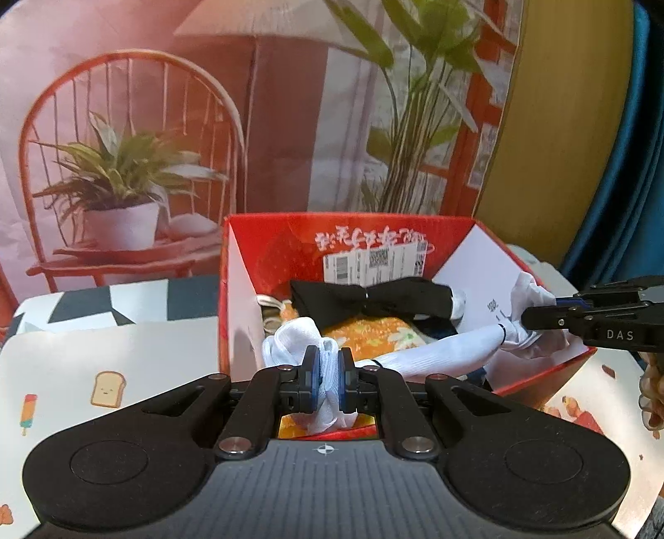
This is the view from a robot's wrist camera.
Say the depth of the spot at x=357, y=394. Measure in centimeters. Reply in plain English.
The distance from the camera to the spot at x=357, y=394 is 9.6 cm.
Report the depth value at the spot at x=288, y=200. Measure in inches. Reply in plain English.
In camera coordinates, the spot at x=288, y=200 has a depth of 19.7 in.
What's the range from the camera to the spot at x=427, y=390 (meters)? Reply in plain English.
The spot at x=427, y=390 appears at a camera distance of 0.089 m.
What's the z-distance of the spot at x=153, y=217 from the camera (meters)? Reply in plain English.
Looking through the camera, the spot at x=153, y=217 is about 0.436 m away.
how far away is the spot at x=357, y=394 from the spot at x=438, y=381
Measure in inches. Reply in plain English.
The vector from the spot at x=438, y=381 to the spot at x=357, y=394 has a length of 1.0 in.
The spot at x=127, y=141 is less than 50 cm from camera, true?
Yep.
